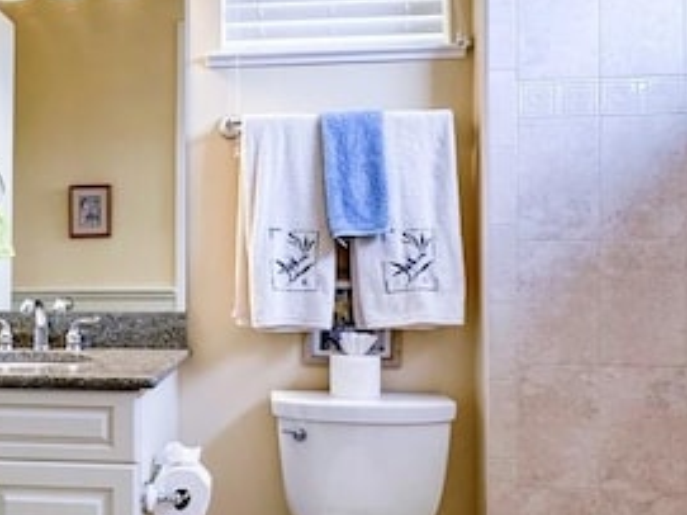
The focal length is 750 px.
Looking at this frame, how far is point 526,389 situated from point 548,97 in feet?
2.35

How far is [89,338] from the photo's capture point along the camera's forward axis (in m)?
2.02

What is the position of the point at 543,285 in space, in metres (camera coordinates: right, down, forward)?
(0.47, 0.07, 1.99)

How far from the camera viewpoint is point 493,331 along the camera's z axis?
1.98 metres

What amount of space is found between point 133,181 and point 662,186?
133 centimetres

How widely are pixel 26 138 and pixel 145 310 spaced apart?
0.61 meters

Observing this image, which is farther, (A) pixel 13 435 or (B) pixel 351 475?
(B) pixel 351 475

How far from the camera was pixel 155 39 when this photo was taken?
208cm

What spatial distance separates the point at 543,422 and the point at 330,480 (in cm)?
54

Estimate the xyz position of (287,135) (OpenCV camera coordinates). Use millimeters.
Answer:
(-158, -317, 1984)

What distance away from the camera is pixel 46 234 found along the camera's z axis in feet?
6.66

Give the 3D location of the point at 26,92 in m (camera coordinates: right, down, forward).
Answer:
(-0.91, -0.48, 2.04)

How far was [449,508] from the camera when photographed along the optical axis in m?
2.12

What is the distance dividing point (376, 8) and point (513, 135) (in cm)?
53

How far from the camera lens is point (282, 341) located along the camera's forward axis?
6.84 feet

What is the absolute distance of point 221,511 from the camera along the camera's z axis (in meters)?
2.06

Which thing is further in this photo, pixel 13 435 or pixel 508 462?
pixel 508 462

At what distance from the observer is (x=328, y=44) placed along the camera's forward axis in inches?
82.6

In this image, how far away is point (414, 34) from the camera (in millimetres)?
2149

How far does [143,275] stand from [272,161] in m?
0.48
